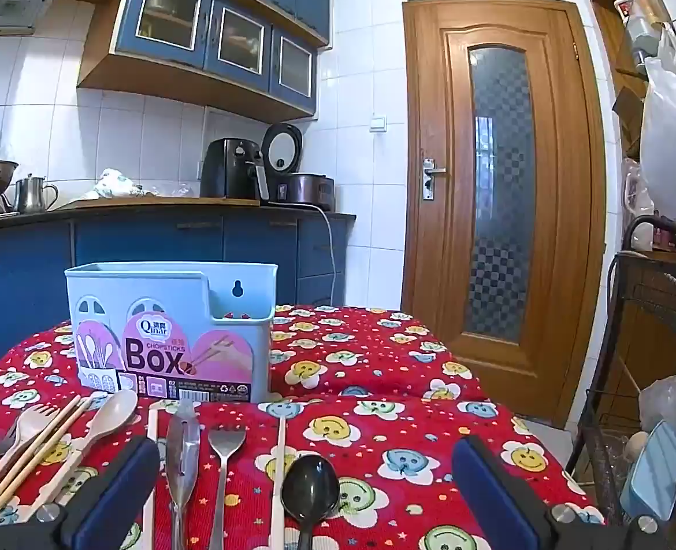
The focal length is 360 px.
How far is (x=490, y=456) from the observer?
0.276ft

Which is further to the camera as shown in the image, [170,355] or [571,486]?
[170,355]

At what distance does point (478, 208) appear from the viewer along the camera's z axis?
138.5 cm

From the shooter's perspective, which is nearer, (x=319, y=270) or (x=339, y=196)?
(x=319, y=270)

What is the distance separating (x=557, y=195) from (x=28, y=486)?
1606mm

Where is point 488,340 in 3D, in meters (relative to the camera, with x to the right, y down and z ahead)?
(0.646, 0.255, 1.399)

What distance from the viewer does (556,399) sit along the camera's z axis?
1.251 m

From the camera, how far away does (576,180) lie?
1167 millimetres

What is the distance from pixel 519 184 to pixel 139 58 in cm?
145.8

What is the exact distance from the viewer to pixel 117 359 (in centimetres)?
25.2

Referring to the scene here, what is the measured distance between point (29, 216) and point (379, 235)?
54.57 inches

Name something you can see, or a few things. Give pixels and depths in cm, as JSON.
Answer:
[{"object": "black spoon", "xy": [308, 490], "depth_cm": 14.9}, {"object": "steel knife", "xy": [182, 473], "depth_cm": 15.3}, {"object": "wooden door", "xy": [500, 195], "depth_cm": 133.7}]

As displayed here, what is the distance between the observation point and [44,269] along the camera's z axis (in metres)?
0.569

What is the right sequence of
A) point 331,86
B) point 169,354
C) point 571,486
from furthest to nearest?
1. point 331,86
2. point 169,354
3. point 571,486

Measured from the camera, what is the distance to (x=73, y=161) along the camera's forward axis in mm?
979

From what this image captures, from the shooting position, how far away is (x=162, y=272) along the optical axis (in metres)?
0.246

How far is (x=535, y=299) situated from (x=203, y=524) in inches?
57.74

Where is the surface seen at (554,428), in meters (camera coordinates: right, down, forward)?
(0.986, 0.622, 1.249)
